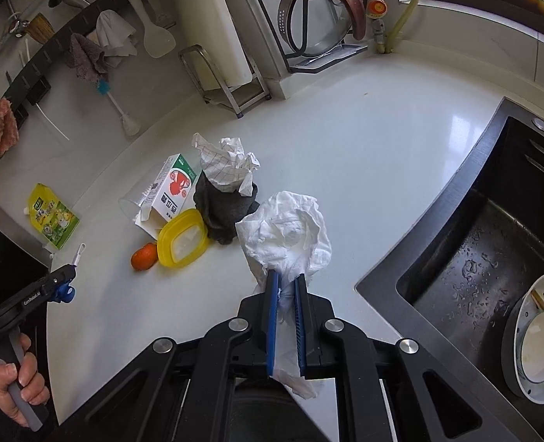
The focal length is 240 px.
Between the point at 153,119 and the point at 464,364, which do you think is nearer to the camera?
the point at 464,364

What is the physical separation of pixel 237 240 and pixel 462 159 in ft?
0.900

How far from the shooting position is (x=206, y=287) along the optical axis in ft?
0.772

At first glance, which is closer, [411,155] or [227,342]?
[227,342]

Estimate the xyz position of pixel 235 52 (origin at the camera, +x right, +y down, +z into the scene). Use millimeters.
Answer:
(-57, -248, 287)

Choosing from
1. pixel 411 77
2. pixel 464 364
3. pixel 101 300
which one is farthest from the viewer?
pixel 411 77

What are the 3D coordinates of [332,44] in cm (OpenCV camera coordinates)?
(11.4, -35.0, 36.8)

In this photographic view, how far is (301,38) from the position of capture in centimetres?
29.9

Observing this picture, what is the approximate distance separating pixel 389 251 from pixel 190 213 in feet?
0.762

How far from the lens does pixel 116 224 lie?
15.46 inches

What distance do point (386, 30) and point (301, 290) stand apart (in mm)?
580

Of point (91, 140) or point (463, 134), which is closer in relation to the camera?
point (463, 134)

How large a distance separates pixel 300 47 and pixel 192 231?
336 mm

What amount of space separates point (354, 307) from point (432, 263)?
0.076m

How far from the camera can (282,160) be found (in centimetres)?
30.6

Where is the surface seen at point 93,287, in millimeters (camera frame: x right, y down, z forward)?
(-314, 115, 320)

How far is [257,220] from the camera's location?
0.144 metres

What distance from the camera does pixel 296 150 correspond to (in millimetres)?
307

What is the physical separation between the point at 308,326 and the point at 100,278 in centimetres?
39.8

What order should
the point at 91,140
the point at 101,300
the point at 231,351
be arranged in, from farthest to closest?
1. the point at 91,140
2. the point at 101,300
3. the point at 231,351

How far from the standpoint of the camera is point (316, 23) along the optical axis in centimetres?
31.9

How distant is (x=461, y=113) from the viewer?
9.48 inches

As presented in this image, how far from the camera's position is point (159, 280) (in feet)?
0.879
